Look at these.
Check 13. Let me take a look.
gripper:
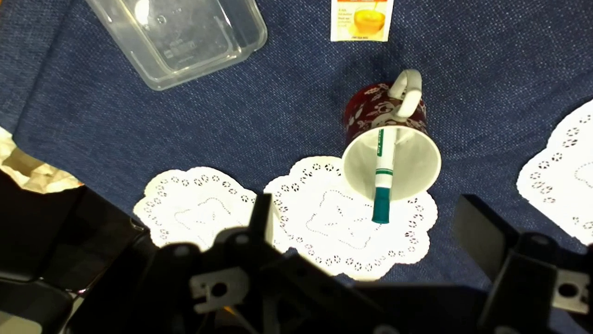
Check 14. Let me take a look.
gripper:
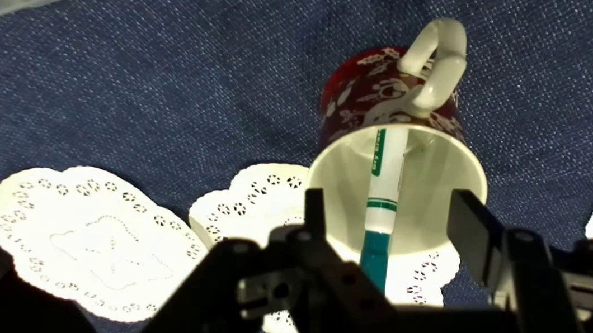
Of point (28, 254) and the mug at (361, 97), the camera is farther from point (28, 254).
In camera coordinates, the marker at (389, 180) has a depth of 22 cm.
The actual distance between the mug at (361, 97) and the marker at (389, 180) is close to 5 cm.
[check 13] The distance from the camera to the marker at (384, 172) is 34 cm.
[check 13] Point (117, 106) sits 42 cm from the camera.
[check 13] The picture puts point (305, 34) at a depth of 34 cm.
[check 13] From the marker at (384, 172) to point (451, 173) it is 14 cm.
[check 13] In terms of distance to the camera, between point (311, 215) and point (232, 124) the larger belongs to point (311, 215).
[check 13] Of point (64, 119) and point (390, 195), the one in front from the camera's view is point (390, 195).
